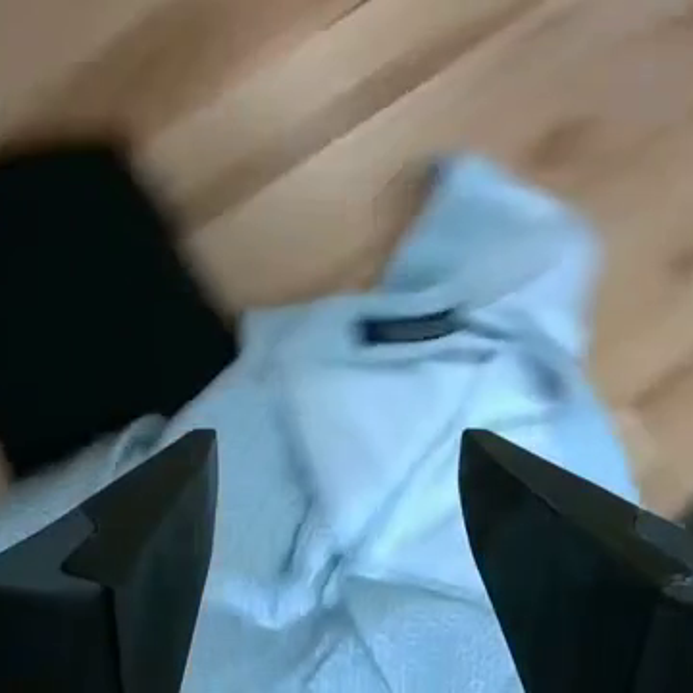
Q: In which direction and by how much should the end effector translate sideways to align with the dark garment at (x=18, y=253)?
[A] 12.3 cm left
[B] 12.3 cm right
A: A
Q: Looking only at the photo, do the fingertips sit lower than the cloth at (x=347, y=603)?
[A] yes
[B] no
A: B
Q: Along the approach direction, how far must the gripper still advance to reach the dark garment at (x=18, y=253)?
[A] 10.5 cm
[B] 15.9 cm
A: B
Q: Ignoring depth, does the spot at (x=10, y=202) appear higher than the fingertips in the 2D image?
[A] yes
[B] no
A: A
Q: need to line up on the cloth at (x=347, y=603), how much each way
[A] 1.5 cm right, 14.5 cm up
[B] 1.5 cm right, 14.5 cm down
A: B
